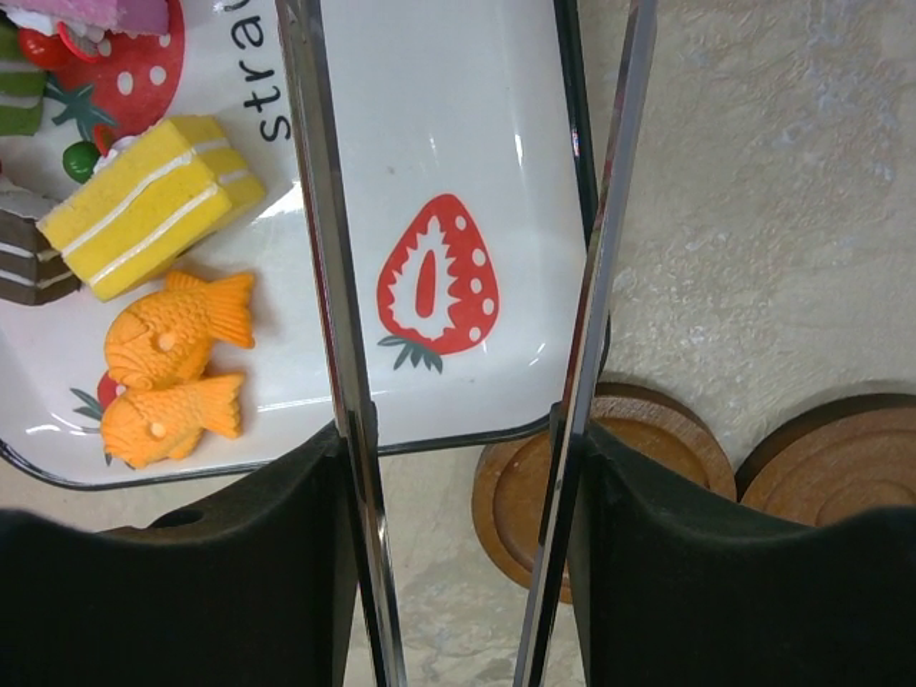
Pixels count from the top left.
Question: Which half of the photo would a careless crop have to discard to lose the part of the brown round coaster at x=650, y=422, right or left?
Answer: right

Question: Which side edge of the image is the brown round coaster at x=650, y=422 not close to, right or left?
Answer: left

